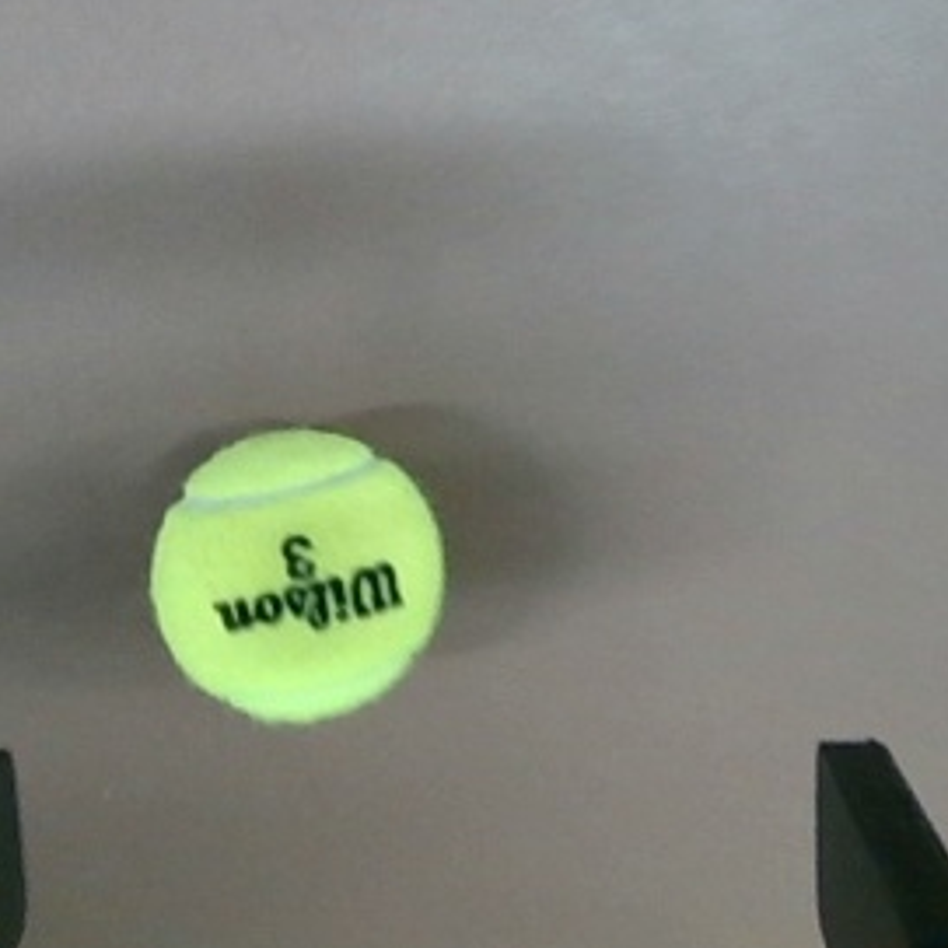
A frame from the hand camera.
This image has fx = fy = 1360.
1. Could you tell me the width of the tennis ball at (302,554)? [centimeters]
6.6 centimeters.
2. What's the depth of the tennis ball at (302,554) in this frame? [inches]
11.7 inches.
